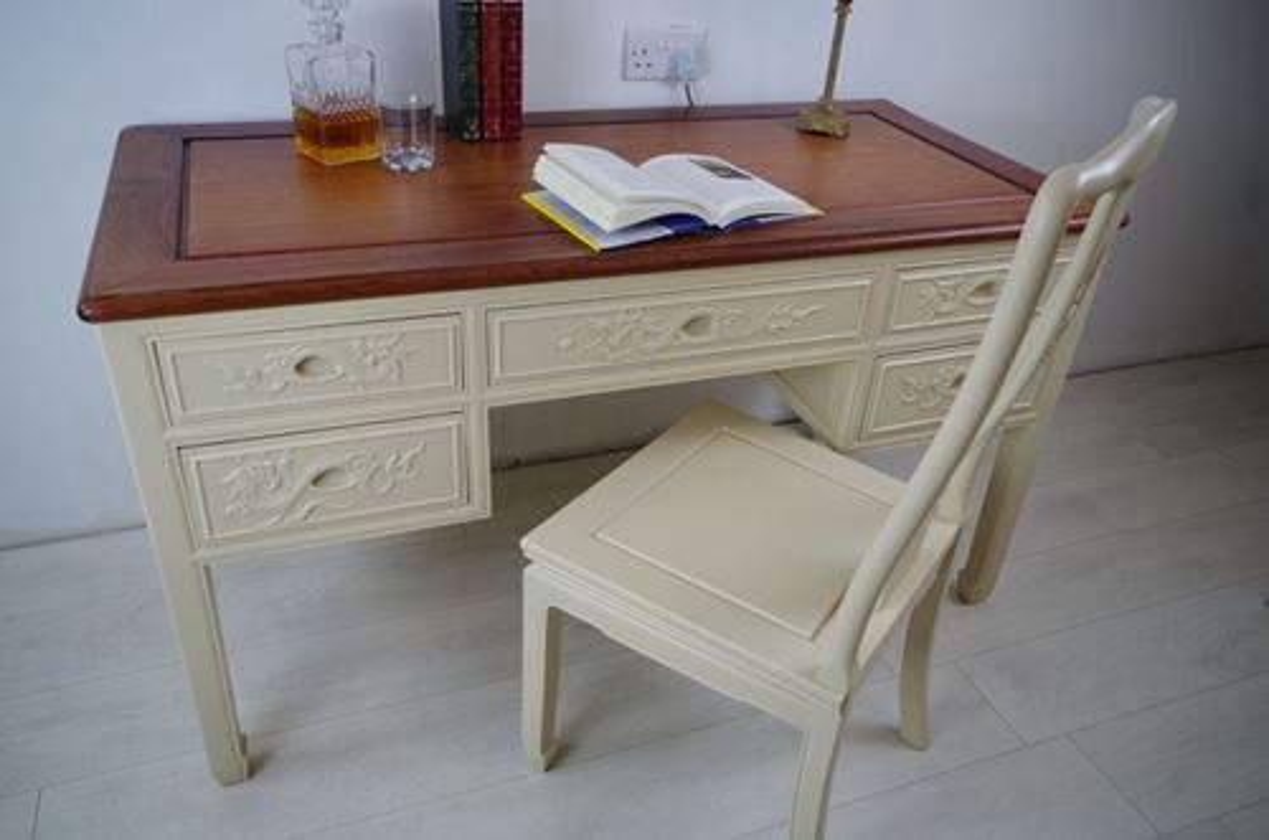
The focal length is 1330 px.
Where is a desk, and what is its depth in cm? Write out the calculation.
Location: (506, 308)
Endpoints: (118, 376), (1008, 255)
Size in the image = √((1008 - 118)² + (376 - 255)²) = 898 px
Actual size ≈ 107.8 cm
Depth = focal length · actual size / size in the image = 1330 · 107.8 / 898 = 159.7 cm
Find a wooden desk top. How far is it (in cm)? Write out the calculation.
Location: (483, 224)
Endpoints: (95, 239), (1039, 178)
Size in the image = √((1039 - 95)² + (239 - 178)²) = 946 px
Actual size ≈ 116.9 cm
Depth = focal length · actual size / size in the image = 1330 · 116.9 / 946 = 164.4 cm
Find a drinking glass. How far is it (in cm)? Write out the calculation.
Location: (407, 130)
Endpoints: (402, 92), (412, 171)
Size in the image = √((412 - 402)² + (171 - 92)²) = 80 px
Actual size ≈ 10.5 cm
Depth = focal length · actual size / size in the image = 1330 · 10.5 / 80 = 174.6 cm
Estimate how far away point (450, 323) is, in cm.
152.2
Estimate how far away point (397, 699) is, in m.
1.871
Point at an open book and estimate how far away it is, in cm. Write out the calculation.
Location: (650, 196)
Endpoints: (529, 194), (818, 211)
Size in the image = √((818 - 529)² + (211 - 194)²) = 289 px
Actual size ≈ 35.1 cm
Depth = focal length · actual size / size in the image = 1330 · 35.1 / 289 = 161.5 cm
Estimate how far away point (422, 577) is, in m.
2.103
